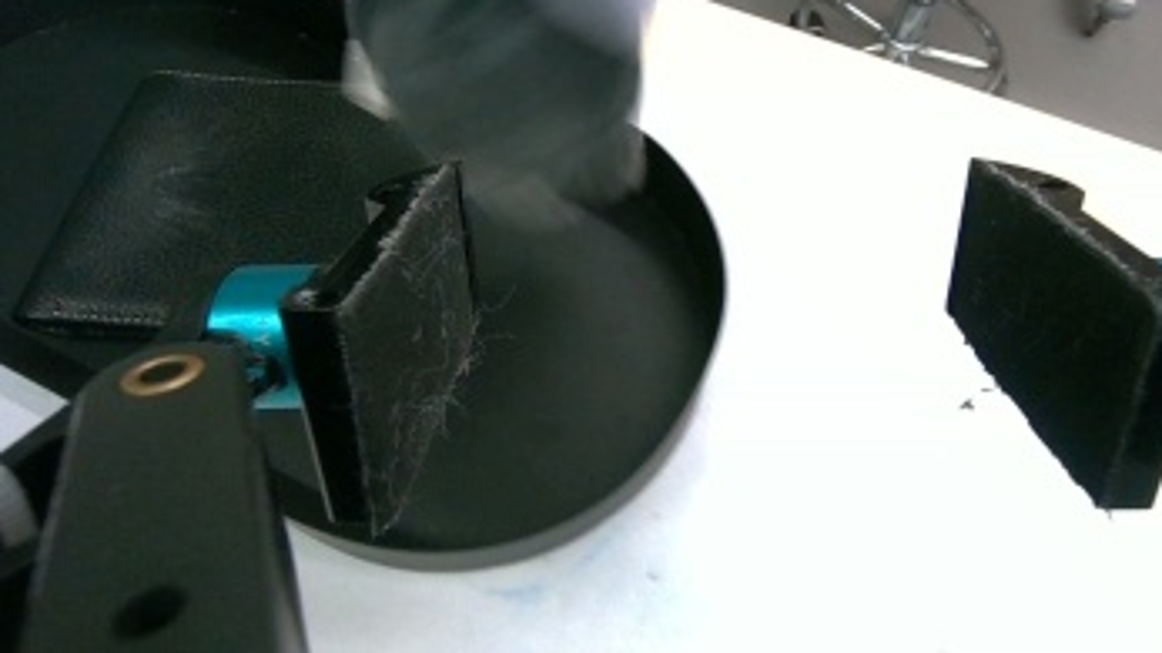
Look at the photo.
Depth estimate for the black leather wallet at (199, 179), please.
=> about 229 mm
